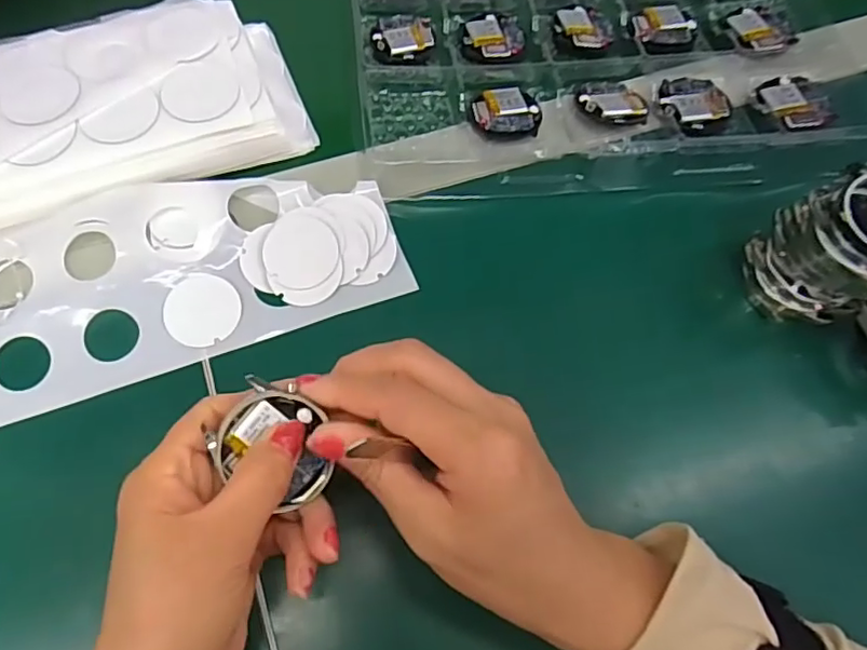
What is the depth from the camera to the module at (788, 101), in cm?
38.3
